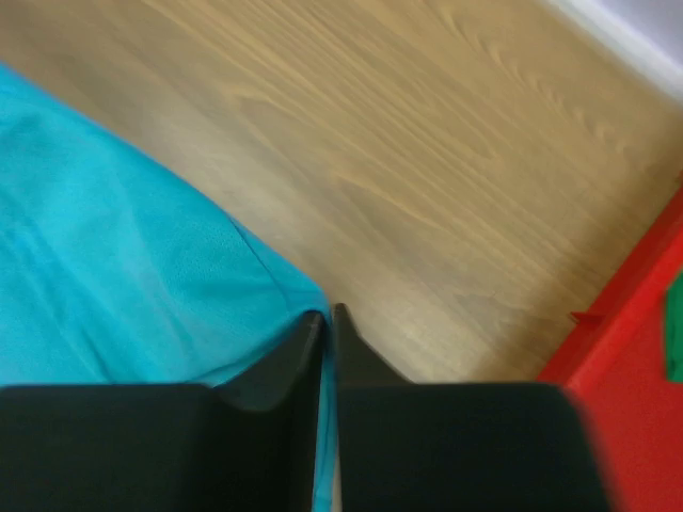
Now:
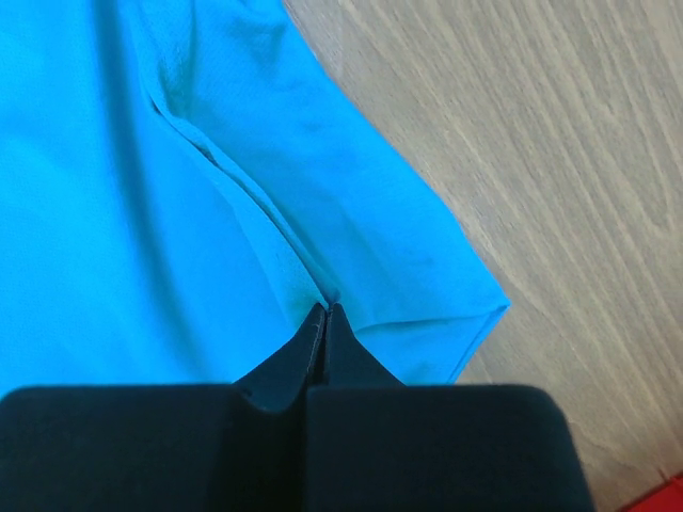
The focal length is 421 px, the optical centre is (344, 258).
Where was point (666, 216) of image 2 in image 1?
[487, 151]
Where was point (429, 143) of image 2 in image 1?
[333, 153]
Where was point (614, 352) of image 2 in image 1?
[495, 240]
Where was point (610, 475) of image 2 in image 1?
[535, 327]
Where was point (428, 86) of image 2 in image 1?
[323, 126]
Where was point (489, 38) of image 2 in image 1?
[347, 94]
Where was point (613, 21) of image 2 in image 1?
[409, 67]
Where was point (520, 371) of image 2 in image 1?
[439, 269]
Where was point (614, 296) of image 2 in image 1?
[478, 205]
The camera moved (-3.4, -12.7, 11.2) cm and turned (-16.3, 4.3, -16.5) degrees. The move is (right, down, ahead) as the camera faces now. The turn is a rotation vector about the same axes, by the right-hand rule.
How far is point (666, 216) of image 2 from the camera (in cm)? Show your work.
Same point in image 1: (487, 151)
Lens distortion: small
With the camera's turn undone = (487, 151) rotated by (16.3, -4.3, 16.5) degrees = (510, 63)
Shift in x = 510 - 666 = -156 px
Pixels from centre = 510 - 344 = 166 px
Depth = (focal length * move right - pixels from centre * move ahead) / shift = (421 * (-3.4) - 166 * 11.2) / (-156) = (-1431.4 - 1859.2) / (-156) = -3290.6 / (-156) = 21.1 cm
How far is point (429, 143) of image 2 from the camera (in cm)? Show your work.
Same point in image 1: (333, 153)
Lens distortion: small
With the camera's turn undone = (333, 153) rotated by (16.3, -4.3, 16.5) degrees = (351, 10)
Shift in y = 10 - 143 = -133 px
Pixels from centre = 10 - 258 = -248 px
Depth = (focal length * move down - pixels from centre * move ahead) / shift = (421 * (-12.7) - (-248) * 11.2) / (-133) = (-5346.7 - (-2777.6)) / (-133) = -2569.1 / (-133) = 19.3 cm
